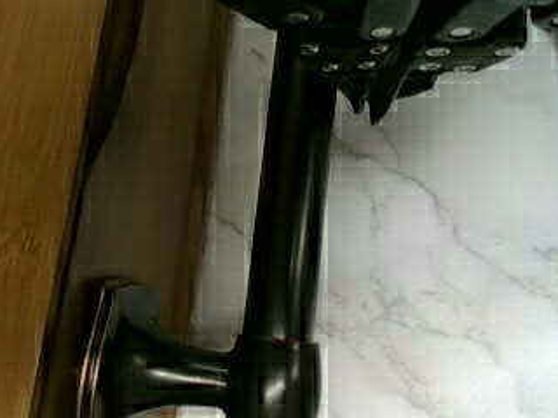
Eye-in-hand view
- How far away does the handle @ (292, 201) sit from the point where this was shot?
Options: 41 millimetres | 134 millimetres | 61 millimetres | 90 millimetres
- 134 millimetres
- Depth to the spot at (365, 323), please.
Options: 123 millimetres | 232 millimetres
- 232 millimetres
- Which is the far one, the spot at (527, 47) or the spot at (189, 361)?
Options: the spot at (527, 47) | the spot at (189, 361)
- the spot at (527, 47)
- Depth of the spot at (239, 96) from the viewer?
Options: 472 millimetres | 255 millimetres | 74 millimetres | 138 millimetres
- 255 millimetres
- What's the camera depth reading for the spot at (211, 215)?
Options: 245 millimetres | 467 millimetres | 129 millimetres | 891 millimetres
- 245 millimetres
- Depth reading at the spot at (449, 134)?
Options: 510 millimetres | 243 millimetres
- 243 millimetres
